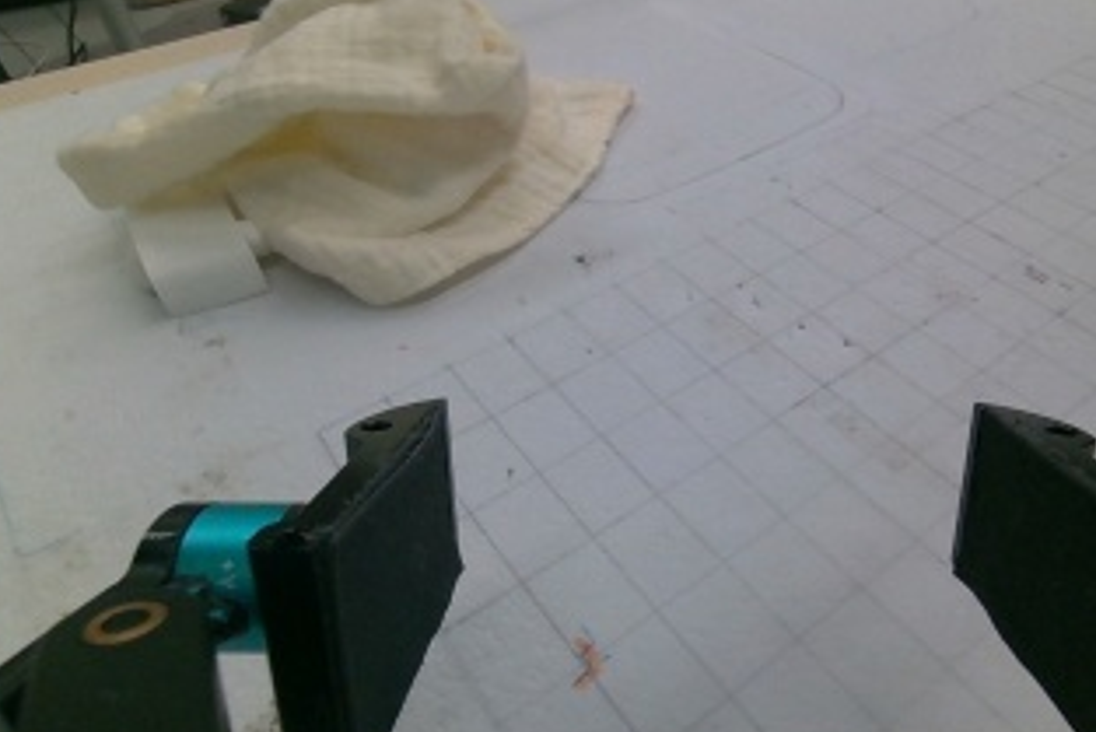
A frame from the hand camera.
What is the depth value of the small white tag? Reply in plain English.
The small white tag has a depth from the camera of 23.0cm.

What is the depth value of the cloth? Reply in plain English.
The cloth has a depth from the camera of 23.7cm.

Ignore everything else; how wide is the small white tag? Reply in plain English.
From the image, the width of the small white tag is estimated at 3.3cm.

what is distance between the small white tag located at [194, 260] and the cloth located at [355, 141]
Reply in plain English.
The cloth lies at a distance from the small white tag of about 6.1cm.

